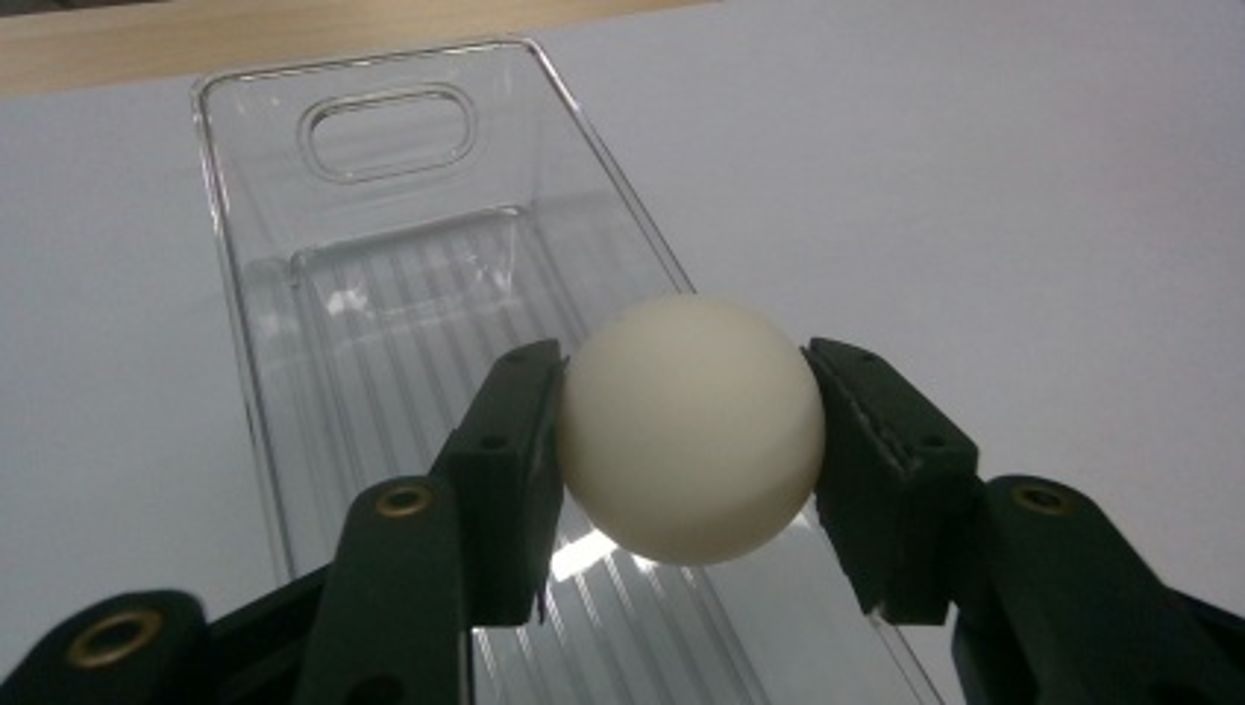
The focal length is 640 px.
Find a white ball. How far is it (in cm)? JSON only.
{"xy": [720, 468], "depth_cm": 7.8}
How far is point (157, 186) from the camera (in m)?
0.246
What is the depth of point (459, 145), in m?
0.234
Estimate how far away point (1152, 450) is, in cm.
24.0
